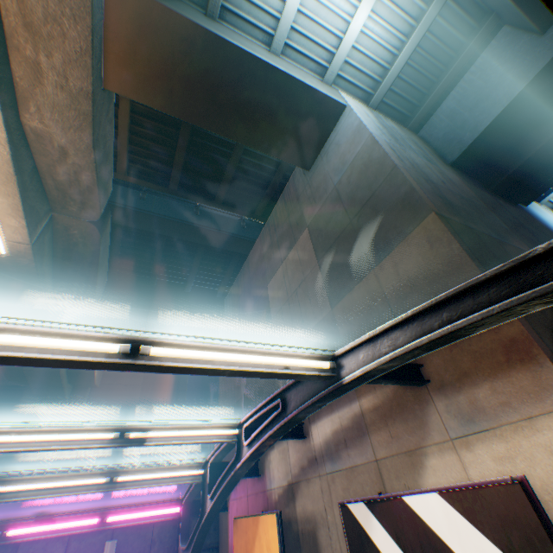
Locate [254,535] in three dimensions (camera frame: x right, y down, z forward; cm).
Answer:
(-48, 564, 603)

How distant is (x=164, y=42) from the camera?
6.22 meters

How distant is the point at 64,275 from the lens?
10.5 m

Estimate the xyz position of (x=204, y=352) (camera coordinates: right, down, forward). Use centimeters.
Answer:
(-74, 78, 284)

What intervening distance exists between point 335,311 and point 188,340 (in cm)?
1515

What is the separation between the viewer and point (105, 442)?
491cm

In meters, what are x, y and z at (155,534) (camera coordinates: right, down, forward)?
(-4.06, 8.63, 9.25)

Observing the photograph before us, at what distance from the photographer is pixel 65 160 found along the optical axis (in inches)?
287

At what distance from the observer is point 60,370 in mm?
14438

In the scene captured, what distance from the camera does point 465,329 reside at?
2.31m

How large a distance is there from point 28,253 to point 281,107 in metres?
8.66

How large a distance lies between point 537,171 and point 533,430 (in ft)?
29.3

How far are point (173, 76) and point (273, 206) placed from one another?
20.5 feet

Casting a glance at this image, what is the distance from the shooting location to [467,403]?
11.6 ft

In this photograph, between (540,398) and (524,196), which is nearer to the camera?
(540,398)

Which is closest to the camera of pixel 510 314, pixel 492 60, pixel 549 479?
pixel 510 314

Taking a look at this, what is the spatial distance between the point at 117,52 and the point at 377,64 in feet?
23.4

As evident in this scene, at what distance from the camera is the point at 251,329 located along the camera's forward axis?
1109 centimetres

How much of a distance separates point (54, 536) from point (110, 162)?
1157 centimetres

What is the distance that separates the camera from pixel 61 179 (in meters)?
7.89

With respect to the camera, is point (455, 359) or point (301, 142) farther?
point (301, 142)

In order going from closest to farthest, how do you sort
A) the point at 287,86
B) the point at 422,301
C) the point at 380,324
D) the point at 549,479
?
the point at 549,479 → the point at 422,301 → the point at 380,324 → the point at 287,86

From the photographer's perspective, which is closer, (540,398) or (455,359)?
(540,398)
